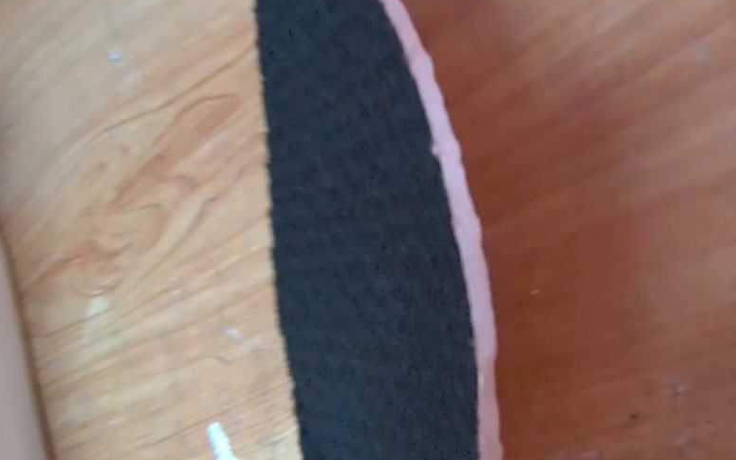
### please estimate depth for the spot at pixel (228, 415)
Roughly 17.3 centimetres from the viewpoint.

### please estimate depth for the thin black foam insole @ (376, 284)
Roughly 11.6 centimetres from the viewpoint.

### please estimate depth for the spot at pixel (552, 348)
Roughly 11.9 centimetres from the viewpoint.

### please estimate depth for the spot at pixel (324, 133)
Roughly 13.1 centimetres from the viewpoint.

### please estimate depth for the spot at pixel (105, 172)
Roughly 20.9 centimetres from the viewpoint.

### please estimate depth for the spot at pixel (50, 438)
Roughly 21.9 centimetres from the viewpoint.

